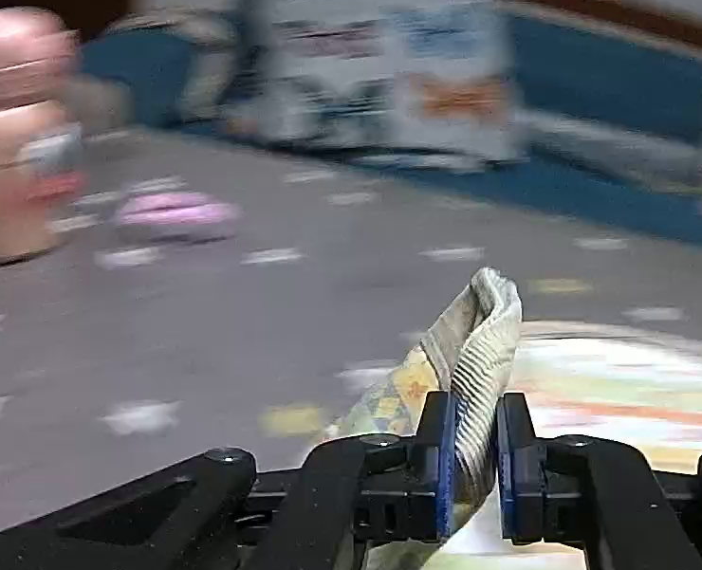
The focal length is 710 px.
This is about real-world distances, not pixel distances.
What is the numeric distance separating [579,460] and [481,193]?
1489mm

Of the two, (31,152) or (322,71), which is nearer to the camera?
(31,152)

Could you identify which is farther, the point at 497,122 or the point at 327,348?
the point at 497,122

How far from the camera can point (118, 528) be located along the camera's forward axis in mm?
85

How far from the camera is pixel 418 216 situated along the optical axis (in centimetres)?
59.6

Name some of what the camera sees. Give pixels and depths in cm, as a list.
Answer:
- pink bottle [1,133]: 39.0 cm

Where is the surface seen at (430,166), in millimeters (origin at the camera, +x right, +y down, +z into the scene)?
(181, -274, 1606)

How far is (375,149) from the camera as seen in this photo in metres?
1.586

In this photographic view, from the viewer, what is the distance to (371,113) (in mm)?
1579

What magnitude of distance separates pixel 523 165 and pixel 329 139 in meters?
0.542

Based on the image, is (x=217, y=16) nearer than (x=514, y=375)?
No

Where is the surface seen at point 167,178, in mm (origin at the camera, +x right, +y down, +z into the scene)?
(-160, -88, 589)

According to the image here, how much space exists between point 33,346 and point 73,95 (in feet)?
3.619

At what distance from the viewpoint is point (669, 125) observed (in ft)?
5.935

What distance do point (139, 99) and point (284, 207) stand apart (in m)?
0.953

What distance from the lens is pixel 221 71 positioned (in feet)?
5.544

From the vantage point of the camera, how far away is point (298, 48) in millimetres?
1624

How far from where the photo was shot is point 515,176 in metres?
1.685
